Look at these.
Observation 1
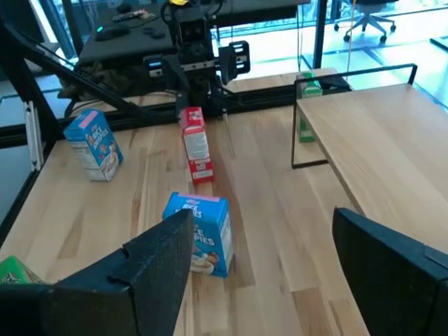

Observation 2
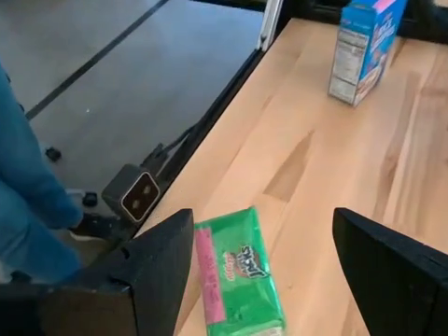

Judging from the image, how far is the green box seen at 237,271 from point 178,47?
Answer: 205.8 cm
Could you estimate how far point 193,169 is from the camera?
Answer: 37.1 cm
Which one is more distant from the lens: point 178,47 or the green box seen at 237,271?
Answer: point 178,47
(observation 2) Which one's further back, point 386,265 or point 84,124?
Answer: point 84,124
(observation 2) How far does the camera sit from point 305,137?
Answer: 37.8 cm
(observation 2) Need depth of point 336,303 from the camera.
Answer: 26.4 cm
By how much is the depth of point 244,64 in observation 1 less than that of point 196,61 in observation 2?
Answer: 137.1 cm
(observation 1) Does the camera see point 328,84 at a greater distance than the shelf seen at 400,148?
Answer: yes
